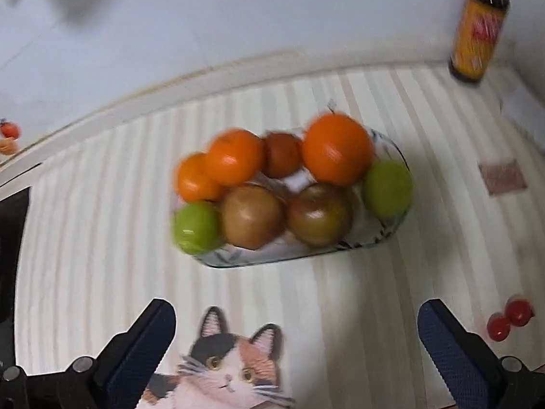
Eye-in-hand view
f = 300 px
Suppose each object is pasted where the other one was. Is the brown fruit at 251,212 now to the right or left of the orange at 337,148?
Right.

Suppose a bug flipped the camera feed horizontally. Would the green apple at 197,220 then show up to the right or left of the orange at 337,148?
Right.

